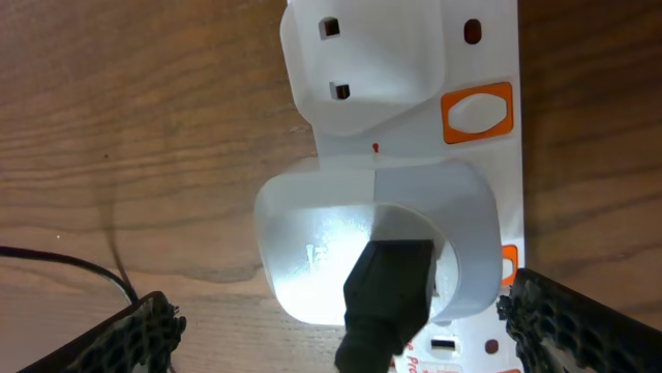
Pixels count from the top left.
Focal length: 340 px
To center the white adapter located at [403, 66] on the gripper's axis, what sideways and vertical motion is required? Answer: Right: 2.1 cm, then up: 6.2 cm.
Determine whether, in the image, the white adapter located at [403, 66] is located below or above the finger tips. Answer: Above.
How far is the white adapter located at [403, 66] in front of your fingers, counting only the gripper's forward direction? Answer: 2.8 cm.
